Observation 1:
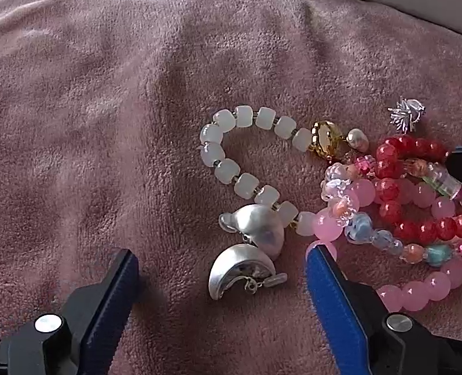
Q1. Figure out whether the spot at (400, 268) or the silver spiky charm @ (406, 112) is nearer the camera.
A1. The spot at (400, 268).

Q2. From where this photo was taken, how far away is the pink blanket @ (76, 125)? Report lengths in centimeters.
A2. Around 16.4 cm.

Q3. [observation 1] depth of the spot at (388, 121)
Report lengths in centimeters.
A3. Around 16.4 cm.

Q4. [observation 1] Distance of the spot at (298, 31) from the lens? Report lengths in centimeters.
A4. Around 19.3 cm.

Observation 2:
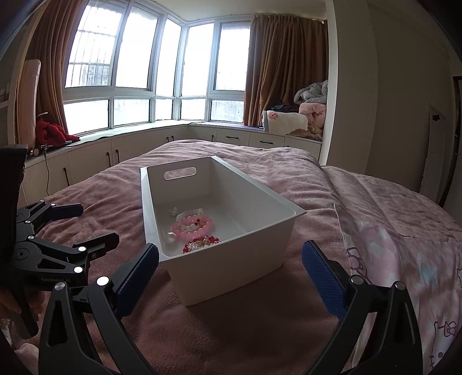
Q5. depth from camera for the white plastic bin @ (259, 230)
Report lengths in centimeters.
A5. Around 17.6 cm.

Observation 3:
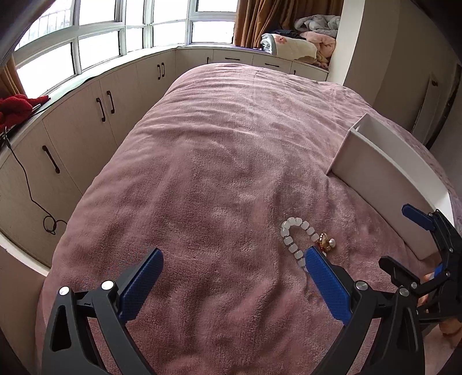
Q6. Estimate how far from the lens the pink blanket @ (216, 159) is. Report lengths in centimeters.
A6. Around 25.2 cm.

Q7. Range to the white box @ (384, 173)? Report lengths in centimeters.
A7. Around 19.7 cm.

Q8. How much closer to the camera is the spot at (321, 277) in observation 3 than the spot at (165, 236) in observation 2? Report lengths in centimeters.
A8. 21.6 cm.

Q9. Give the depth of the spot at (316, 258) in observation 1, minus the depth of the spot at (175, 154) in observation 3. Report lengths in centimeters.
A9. -13.8 cm.

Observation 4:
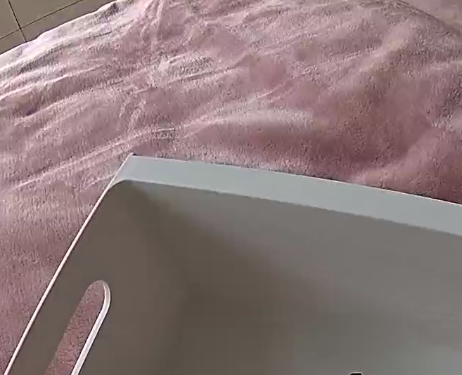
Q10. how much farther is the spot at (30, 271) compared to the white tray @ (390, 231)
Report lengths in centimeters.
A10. Around 13.3 cm.

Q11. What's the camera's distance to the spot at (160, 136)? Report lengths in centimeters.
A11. Around 35.6 cm.

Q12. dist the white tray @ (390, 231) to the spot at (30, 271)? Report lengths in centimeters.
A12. Around 24.4 cm.

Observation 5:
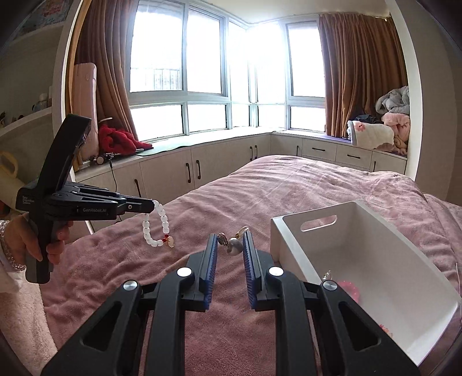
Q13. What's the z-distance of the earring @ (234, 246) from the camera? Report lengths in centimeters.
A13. Around 11.5 cm.

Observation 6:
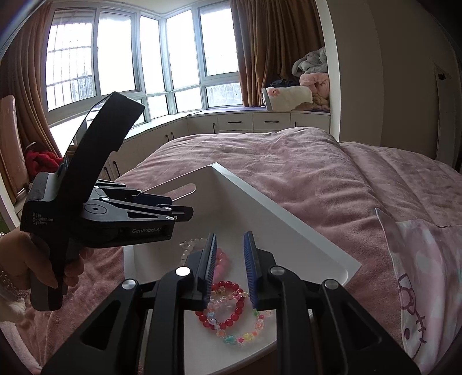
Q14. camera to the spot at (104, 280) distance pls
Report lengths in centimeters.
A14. Around 22.8 cm.

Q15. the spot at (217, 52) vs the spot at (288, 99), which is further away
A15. The spot at (217, 52).

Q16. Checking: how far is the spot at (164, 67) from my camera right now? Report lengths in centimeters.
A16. Around 199.2 cm.

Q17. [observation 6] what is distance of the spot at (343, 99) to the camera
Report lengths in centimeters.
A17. Around 94.5 cm.

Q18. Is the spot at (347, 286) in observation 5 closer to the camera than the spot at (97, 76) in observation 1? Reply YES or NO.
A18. NO.

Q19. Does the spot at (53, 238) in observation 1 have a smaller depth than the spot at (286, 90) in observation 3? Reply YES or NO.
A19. YES.

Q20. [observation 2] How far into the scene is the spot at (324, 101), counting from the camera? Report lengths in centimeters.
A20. Around 141.5 cm.

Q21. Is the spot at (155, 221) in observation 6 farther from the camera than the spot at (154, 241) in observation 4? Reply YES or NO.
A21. NO.

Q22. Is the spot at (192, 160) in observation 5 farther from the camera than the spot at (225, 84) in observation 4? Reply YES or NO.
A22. YES.

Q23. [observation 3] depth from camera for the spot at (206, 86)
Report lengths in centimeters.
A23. Around 42.6 cm.

